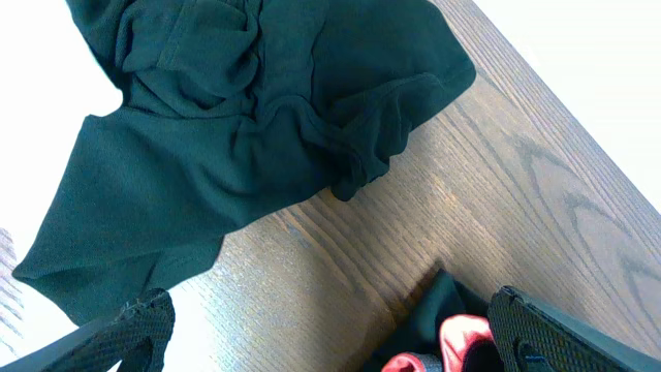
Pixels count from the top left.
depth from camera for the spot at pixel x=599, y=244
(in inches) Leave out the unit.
15.8
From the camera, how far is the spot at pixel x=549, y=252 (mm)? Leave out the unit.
374
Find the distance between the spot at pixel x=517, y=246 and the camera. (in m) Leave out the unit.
0.362
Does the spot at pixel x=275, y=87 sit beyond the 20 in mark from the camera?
No
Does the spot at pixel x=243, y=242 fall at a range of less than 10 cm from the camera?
No
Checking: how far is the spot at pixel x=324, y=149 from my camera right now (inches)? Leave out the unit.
10.8
